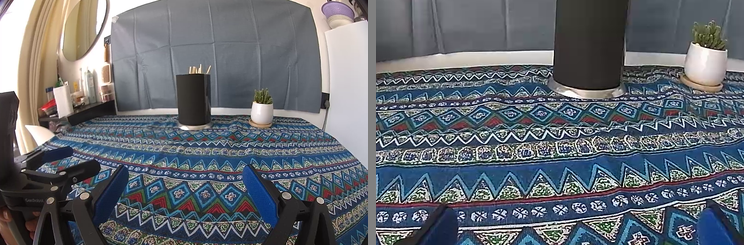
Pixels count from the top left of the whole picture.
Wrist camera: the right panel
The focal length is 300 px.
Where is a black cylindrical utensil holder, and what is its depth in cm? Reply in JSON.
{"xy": [591, 32], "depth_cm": 38.1}
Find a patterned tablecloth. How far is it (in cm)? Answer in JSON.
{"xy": [557, 147], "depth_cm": 28.2}
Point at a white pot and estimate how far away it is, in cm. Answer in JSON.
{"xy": [706, 59], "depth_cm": 47.4}
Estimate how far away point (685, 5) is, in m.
0.651
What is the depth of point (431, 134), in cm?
29.1
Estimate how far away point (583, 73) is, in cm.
40.5
